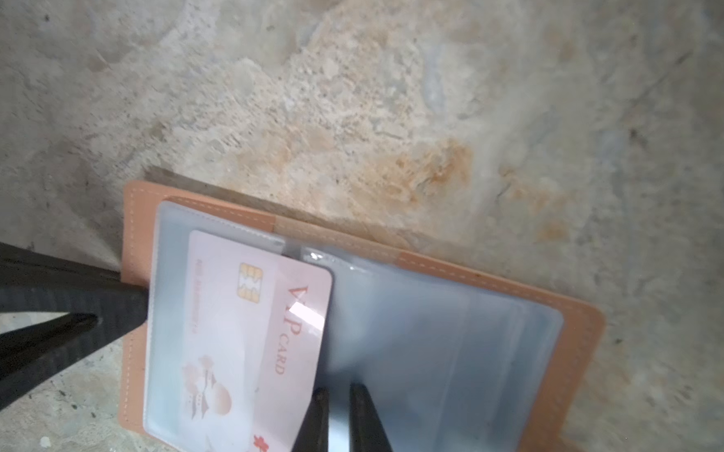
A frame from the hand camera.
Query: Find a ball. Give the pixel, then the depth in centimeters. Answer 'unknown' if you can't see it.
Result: unknown
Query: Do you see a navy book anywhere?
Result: No
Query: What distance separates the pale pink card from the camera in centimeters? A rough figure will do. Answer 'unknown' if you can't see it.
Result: About 10 centimetres
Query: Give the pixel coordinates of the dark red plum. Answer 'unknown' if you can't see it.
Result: unknown
